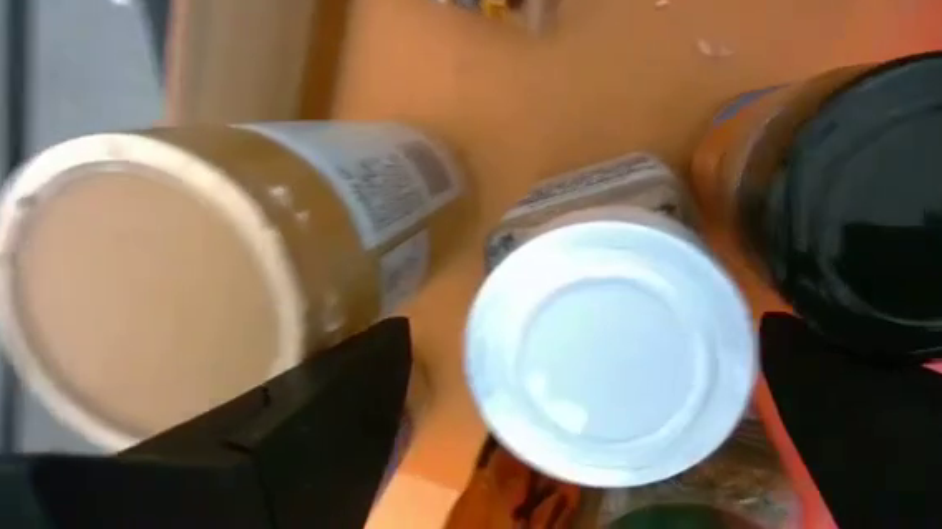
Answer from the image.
Drawing a vertical line through the tan-lidded jar located at column 213, row 246, how many of the black-lidded jar located at column 879, row 171 and the tan-lidded jar located at column 213, row 246 lie strictly to its right in the picture: none or one?
=> one
If a robot used the black-lidded jar located at column 879, row 171's position as its estimate of where the tan-lidded jar located at column 213, row 246 is, which way would that estimate be off in the image, left or right?
=> right
